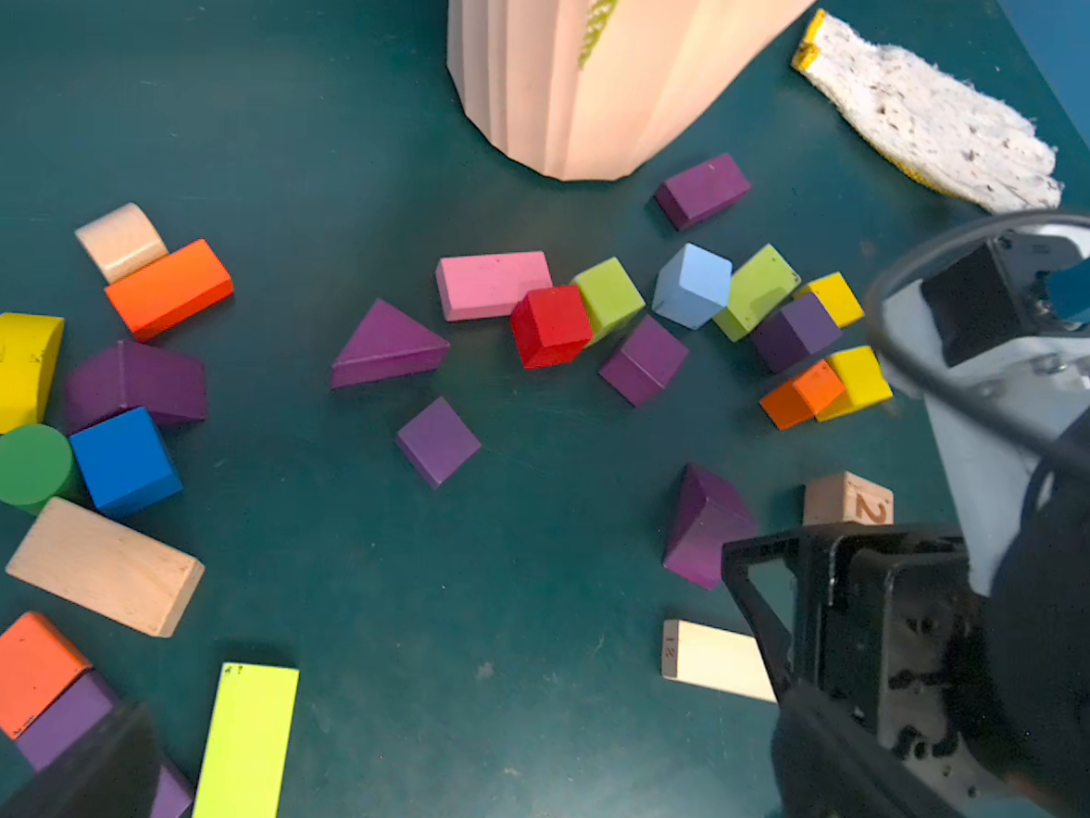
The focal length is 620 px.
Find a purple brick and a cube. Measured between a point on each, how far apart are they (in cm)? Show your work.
Purple brick: pixel (643, 368), depth ~ 31.7 cm
Cube: pixel (124, 460), depth ~ 24.4 cm
Gap in the image plane ~ 22.7 cm
Depth gap = 31.7 - 24.4 = 7.3 cm
Distance = sqrt(gap in the image plane**2 + depth gap**2) = sqrt(22.7**2 + 7.3**2) = 23.8 cm
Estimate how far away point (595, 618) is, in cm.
29.8
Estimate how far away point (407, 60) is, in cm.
38.3
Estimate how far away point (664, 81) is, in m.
0.294
